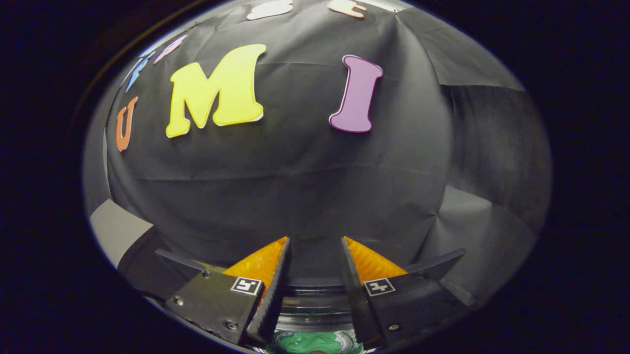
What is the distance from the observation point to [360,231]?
0.63 meters

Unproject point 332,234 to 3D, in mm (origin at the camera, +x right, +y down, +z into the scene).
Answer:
(55, 270, 633)

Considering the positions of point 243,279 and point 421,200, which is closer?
point 243,279

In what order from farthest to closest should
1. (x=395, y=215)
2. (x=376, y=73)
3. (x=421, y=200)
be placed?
(x=395, y=215)
(x=421, y=200)
(x=376, y=73)

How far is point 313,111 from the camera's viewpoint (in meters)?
0.41

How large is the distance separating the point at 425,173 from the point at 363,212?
0.955 feet

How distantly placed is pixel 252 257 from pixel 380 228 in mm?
612

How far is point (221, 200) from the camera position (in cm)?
47.1

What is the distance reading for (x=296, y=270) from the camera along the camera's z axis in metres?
0.72

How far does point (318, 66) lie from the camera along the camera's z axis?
13.68 inches

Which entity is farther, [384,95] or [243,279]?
[384,95]

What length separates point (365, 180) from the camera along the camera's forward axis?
544mm

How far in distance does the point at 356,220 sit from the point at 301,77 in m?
0.61

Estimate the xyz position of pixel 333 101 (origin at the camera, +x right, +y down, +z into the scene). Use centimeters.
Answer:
(4.2, -26.3, 41.1)

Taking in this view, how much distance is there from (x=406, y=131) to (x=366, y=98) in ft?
0.60

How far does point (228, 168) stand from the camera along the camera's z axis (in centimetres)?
43.1

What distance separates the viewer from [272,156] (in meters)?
0.45

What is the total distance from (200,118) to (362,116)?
0.51 m

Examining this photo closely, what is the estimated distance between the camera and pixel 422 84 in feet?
1.17

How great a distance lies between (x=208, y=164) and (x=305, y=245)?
535mm

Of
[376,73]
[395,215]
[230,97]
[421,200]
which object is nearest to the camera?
[230,97]

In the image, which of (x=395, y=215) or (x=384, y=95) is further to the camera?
(x=395, y=215)

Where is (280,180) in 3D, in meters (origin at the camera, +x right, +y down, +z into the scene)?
(-0.121, 0.004, 0.486)
